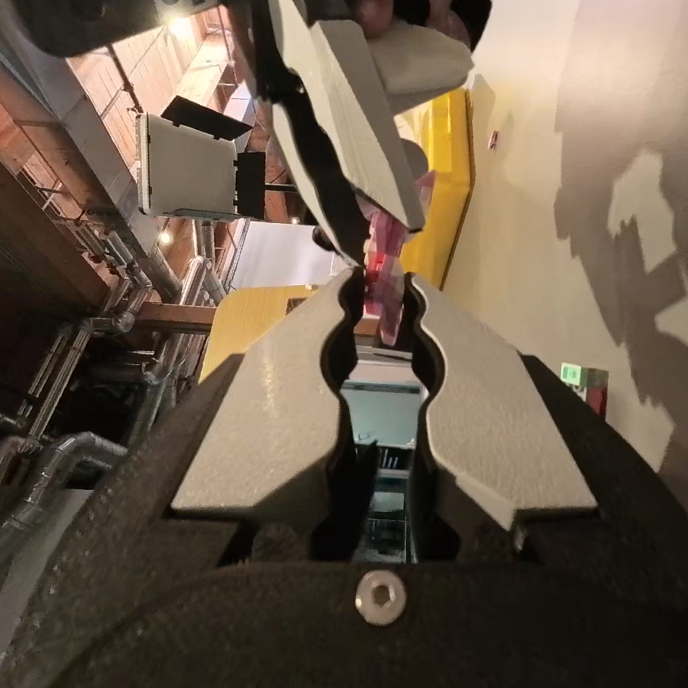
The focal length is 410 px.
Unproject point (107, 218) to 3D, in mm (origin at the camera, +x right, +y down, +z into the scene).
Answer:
(-1631, -910, 3058)

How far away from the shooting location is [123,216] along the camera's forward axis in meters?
3.023

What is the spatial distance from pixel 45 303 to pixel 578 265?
383.3 cm

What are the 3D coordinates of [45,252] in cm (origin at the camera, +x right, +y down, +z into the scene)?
(-184.4, -59.3, 278.3)

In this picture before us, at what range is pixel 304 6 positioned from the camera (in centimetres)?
11.5

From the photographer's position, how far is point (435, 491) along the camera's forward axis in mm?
73

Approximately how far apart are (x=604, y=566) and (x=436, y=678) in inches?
1.12

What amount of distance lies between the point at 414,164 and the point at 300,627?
179 millimetres

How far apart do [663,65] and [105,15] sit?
216 mm

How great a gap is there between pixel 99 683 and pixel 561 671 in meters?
0.049

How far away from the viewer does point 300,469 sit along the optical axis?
0.236ft

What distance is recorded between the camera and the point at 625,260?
14.7 centimetres

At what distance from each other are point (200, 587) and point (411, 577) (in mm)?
26

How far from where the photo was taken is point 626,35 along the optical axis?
15.4 cm

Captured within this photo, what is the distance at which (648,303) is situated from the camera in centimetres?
13.3

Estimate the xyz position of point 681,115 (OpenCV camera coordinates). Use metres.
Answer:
(0.113, -0.076, 0.120)

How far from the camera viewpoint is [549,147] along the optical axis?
22.9 centimetres

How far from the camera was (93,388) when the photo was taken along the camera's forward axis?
3.713 m
